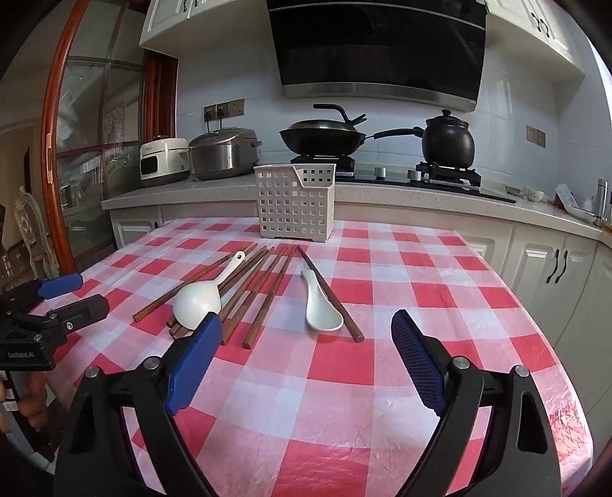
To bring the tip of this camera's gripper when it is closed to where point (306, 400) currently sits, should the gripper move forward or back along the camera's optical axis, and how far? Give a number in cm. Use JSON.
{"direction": "forward", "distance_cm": 2.8}

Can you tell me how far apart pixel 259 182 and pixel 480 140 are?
3.777 ft

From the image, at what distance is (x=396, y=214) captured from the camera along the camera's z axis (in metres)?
0.551

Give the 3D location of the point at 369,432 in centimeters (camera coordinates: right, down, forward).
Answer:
(4.4, 12.7, 12.7)

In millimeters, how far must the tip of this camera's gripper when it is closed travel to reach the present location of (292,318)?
131

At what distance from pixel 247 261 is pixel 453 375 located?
0.355 metres

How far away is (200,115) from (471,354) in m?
1.501

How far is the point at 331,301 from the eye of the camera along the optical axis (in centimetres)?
27.4

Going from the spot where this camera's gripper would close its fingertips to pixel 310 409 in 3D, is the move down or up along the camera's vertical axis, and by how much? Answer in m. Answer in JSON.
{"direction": "down", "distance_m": 0.082}

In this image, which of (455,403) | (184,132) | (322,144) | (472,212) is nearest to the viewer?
(455,403)

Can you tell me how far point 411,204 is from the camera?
0.514 m

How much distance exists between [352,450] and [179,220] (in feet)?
2.442

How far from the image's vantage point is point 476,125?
2.745 feet

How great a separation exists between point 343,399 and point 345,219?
18.85 inches

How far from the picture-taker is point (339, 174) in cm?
73.3

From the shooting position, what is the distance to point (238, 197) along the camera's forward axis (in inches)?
23.60

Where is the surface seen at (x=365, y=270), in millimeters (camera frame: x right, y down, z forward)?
(88, 26, 353)

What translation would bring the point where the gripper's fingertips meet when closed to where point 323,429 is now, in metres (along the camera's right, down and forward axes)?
(0.010, 0.089, 0.004)

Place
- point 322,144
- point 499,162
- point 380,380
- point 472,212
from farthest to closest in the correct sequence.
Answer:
1. point 499,162
2. point 322,144
3. point 472,212
4. point 380,380

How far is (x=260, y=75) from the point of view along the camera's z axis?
0.954 metres

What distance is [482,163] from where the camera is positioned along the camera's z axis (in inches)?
35.84

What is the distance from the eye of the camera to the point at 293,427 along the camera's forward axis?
0.135 meters

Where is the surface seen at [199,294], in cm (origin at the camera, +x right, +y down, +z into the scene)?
(-12.0, 4.7, 24.2)

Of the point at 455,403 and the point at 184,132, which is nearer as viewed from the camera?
the point at 455,403

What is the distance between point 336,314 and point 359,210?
1.251ft

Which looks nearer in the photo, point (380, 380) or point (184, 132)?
point (380, 380)

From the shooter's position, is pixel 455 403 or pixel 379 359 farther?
pixel 379 359
